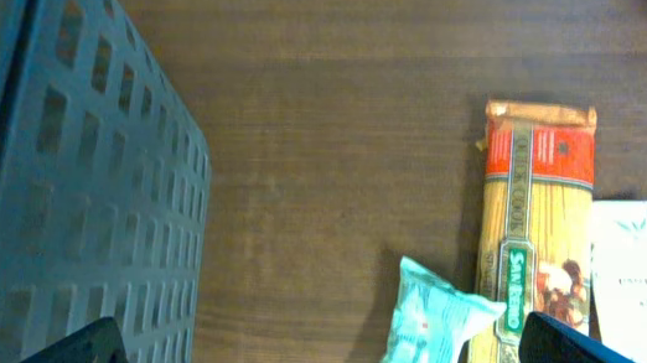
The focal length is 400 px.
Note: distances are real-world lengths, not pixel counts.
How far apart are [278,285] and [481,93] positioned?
263 mm

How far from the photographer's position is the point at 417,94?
393 millimetres

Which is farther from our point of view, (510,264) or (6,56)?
(510,264)

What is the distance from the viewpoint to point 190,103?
412mm

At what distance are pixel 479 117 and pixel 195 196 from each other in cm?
27.0

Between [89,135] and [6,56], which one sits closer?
[6,56]

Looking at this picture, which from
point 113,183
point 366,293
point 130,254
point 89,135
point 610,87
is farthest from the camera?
point 610,87

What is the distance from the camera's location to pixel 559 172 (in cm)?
32.6

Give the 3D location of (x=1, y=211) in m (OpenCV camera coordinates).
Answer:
(-0.096, 0.009, 0.119)

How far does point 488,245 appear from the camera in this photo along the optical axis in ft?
1.085

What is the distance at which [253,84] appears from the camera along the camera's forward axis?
1.349 ft

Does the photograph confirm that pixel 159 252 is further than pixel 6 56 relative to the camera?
Yes

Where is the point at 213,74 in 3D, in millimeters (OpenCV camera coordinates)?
(-113, -109, 418)

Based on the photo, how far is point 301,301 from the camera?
13.97 inches

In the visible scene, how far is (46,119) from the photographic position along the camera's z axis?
0.480 ft

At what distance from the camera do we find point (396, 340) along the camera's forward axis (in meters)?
0.315

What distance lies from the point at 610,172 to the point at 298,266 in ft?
0.964

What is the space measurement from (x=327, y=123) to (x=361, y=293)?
163 mm

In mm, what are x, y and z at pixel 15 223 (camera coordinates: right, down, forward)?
(-99, 14, 128)

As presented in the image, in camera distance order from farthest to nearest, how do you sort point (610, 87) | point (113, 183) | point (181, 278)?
point (610, 87)
point (181, 278)
point (113, 183)

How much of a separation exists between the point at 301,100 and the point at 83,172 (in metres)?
0.256

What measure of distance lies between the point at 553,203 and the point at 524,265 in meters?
0.056

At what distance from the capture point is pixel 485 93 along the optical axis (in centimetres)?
38.7
